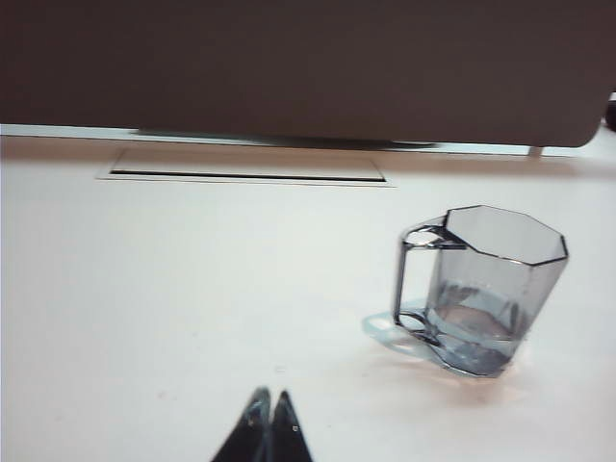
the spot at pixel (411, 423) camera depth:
28 cm
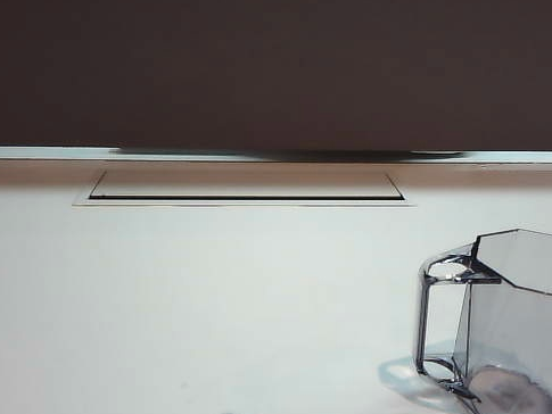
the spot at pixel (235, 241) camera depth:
52 cm
